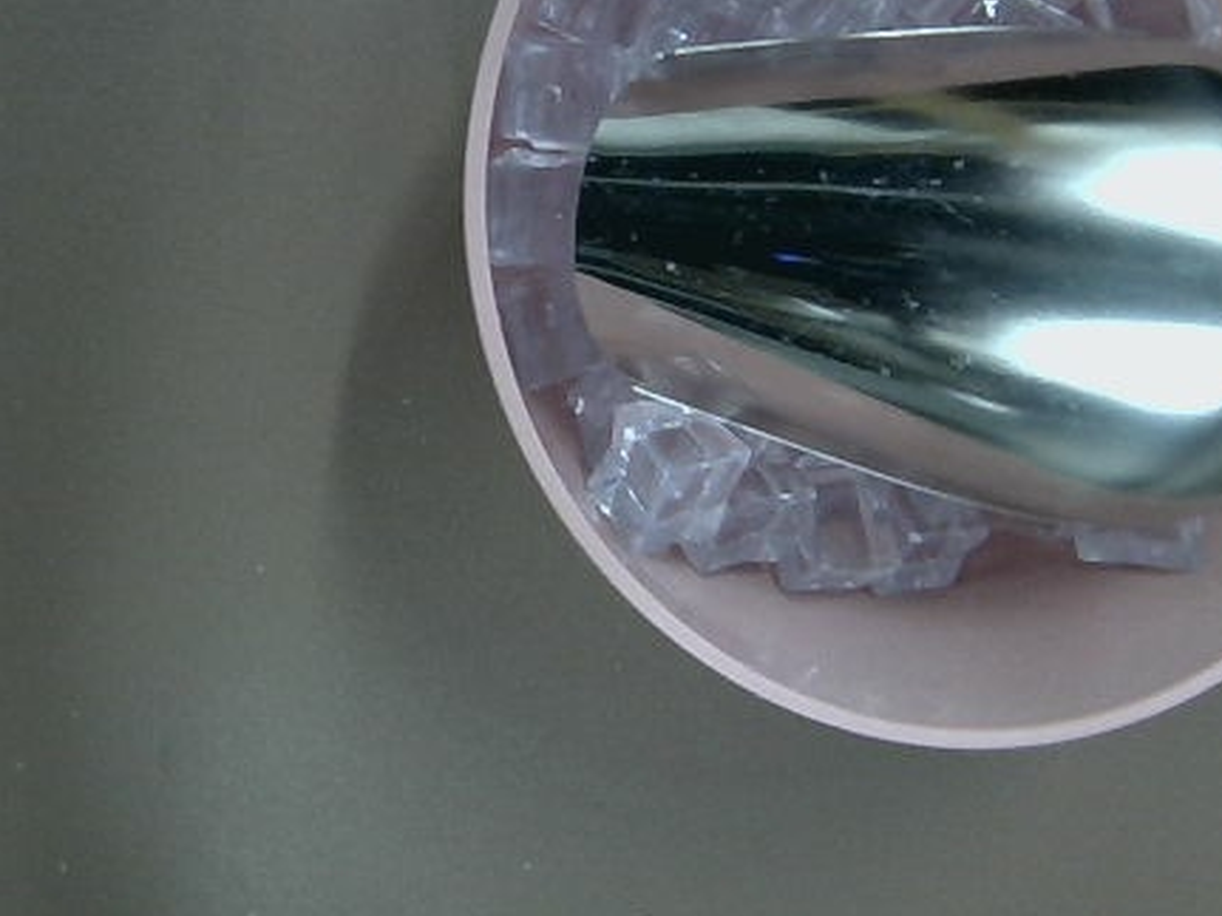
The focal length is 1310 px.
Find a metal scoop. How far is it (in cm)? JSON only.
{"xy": [1030, 273], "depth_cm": 22.7}
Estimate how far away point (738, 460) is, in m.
0.269
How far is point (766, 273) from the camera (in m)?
0.232
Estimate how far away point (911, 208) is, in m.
0.229
